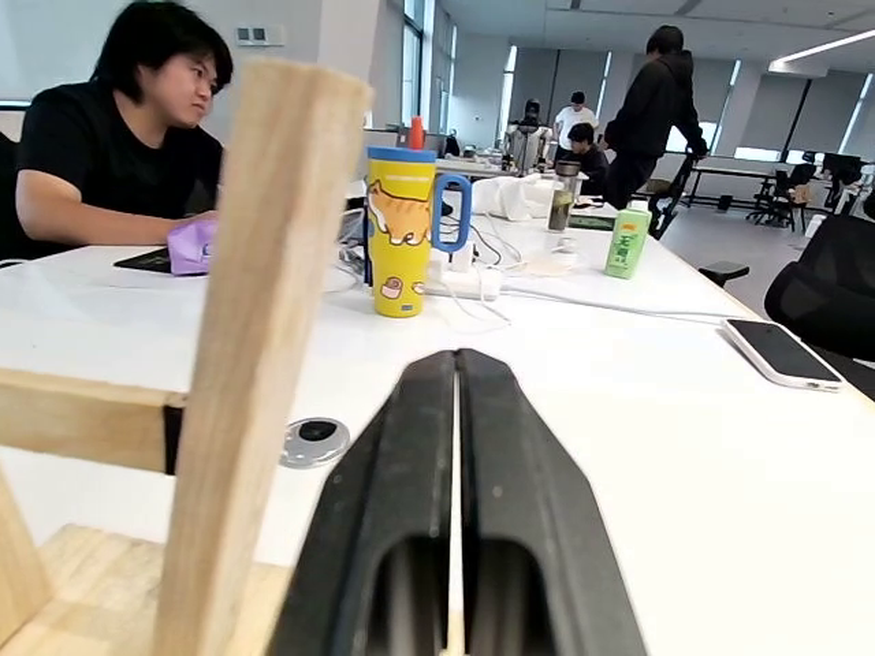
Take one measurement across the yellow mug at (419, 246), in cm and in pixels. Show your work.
Actual size ≈ 18.0 cm
Edge pixels: (419, 151), (419, 312)
Size in the image = 312 − 151 = 161 px
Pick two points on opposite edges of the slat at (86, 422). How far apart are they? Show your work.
Actual size ≈ 2.5 cm
Edge pixels: (81, 459), (93, 382)
Size in the image = √((93 − 81)² + (459 − 382)²) = 78 px
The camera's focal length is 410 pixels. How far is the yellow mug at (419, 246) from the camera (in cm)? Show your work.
Distance from the camera = focal length × actual size ÷ size in the image = 410 × 18.0 ÷ 161 = 45.8 cm
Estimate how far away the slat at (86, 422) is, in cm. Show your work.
Distance from the camera = focal length × actual size ÷ size in the image = 410 × 2.5 ÷ 78 = 13.1 cm
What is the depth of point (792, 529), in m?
0.259
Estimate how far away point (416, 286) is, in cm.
49.8
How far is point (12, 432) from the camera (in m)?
0.129
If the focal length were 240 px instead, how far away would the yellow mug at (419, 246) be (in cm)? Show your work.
Distance from the camera = focal length × actual size ÷ size in the image = 240 × 18.0 ÷ 161 = 26.8 cm
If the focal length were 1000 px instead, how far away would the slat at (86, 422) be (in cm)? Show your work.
Distance from the camera = focal length × actual size ÷ size in the image = 1000 × 2.5 ÷ 78 = 32.1 cm
